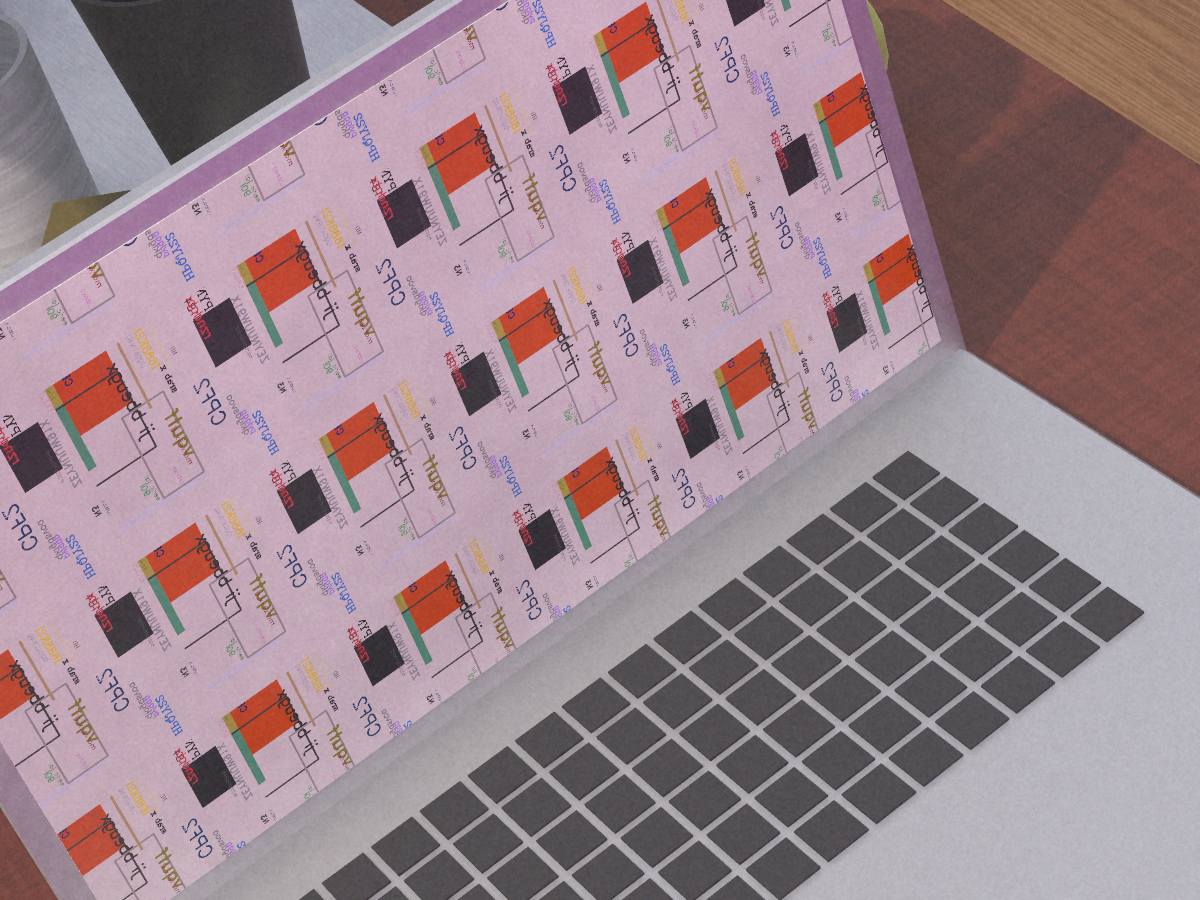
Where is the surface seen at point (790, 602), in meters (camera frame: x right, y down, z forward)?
(0.062, 0.049, 0.904)

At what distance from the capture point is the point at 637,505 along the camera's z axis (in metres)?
0.915

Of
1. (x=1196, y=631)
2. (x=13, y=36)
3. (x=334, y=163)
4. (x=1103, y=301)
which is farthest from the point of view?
(x=13, y=36)

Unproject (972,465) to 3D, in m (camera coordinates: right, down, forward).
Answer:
(0.124, 0.005, 0.930)

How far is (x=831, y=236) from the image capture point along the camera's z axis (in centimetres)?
91.9

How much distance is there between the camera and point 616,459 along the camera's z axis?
90.2cm

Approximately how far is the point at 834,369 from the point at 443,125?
7.44 inches

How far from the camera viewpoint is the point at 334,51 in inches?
47.65

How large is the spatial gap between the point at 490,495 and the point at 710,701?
9.5 centimetres

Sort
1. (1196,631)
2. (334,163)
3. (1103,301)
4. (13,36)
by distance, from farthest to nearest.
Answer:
1. (13,36)
2. (1103,301)
3. (1196,631)
4. (334,163)

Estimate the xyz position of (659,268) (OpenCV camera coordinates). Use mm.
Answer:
(19, -57, 883)

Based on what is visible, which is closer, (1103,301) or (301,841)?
(301,841)

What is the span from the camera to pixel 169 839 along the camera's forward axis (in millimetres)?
857

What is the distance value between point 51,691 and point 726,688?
212 millimetres

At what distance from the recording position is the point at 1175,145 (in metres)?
2.052

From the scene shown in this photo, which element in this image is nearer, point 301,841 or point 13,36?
point 301,841

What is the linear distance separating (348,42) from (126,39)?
15.8 cm

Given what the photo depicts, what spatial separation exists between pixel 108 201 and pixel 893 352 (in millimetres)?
341

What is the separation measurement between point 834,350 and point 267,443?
21.3 centimetres

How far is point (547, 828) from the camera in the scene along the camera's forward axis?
86.2cm

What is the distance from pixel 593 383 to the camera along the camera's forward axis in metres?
0.885

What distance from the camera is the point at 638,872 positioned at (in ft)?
2.755
